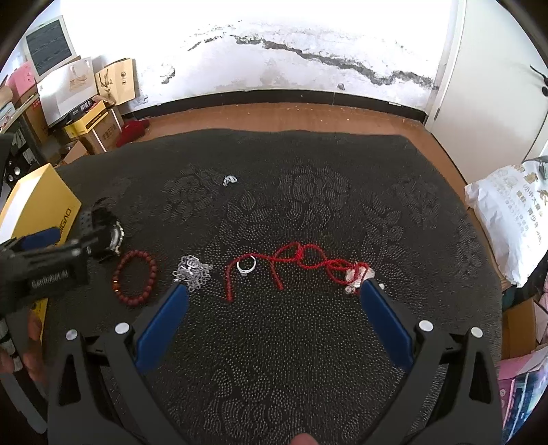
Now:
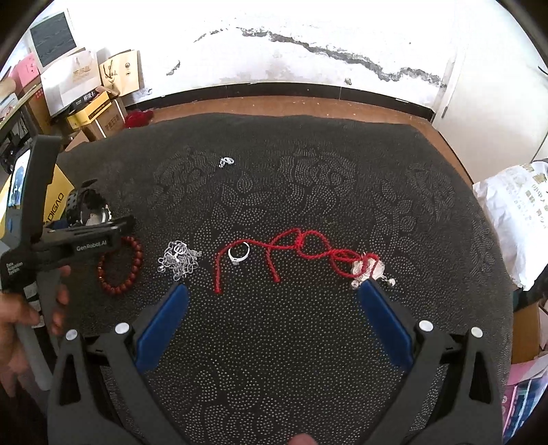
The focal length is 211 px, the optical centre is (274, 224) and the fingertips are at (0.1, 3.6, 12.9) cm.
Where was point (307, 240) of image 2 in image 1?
[306, 252]
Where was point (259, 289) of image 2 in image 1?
[265, 296]
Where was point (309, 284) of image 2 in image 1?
[309, 290]
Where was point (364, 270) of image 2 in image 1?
[356, 277]
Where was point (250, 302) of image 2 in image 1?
[258, 308]
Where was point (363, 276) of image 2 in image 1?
[355, 282]
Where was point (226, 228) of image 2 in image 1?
[233, 243]
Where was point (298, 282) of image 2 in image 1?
[299, 289]
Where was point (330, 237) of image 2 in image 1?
[326, 248]
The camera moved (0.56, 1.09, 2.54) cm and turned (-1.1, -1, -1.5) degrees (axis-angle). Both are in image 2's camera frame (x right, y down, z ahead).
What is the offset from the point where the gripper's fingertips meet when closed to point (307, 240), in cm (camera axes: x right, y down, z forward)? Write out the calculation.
Match in image 1: (306, 252)
Lens distortion: small
Corrected for the turn = (306, 252) rotated by (1.1, 1, 1.5) degrees = (309, 249)
Shift in y = 249 - 240 = 9 px, too small to triangulate
Depth: about 18.3 cm
Right of the camera = (x - centre x) * depth / focal length = (307 - 274) * 18.3 / 211 = 2.9 cm
Down from the camera = (y - centre y) * depth / focal length = (240 - 224) * 18.3 / 211 = 1.4 cm
Offset = (right, down, depth) - fingertips = (2.9, 1.4, 18.3) - (0.1, 3.6, 12.9) = (2.8, -2.2, 5.4) cm
Is that point where the fingertips would close? no
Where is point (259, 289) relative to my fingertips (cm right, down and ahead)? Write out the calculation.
Match in image 1: (265, 296)
Lens distortion: small
Corrected for the turn = (265, 296) rotated by (1.1, 1, 1.5) degrees = (267, 291)
Shift in x = 267 - 259 = 8 px, too small to triangulate
Depth: about 16.1 cm
Right of the camera: about -1.3 cm
Down from the camera: about 5.1 cm
Offset = (right, down, depth) - fingertips = (-1.3, 5.1, 16.1) - (0.1, 3.6, 12.9) = (-1.4, 1.5, 3.2) cm
Is that point where the fingertips would close? no
